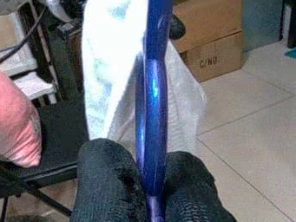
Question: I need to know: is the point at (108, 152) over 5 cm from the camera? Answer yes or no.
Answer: Yes.

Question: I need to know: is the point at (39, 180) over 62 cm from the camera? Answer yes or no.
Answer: Yes.

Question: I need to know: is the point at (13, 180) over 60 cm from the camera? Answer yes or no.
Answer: Yes.

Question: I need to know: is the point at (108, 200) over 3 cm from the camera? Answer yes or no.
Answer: Yes.

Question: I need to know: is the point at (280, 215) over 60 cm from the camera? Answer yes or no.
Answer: Yes.

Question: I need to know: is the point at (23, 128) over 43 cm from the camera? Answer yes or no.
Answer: Yes.

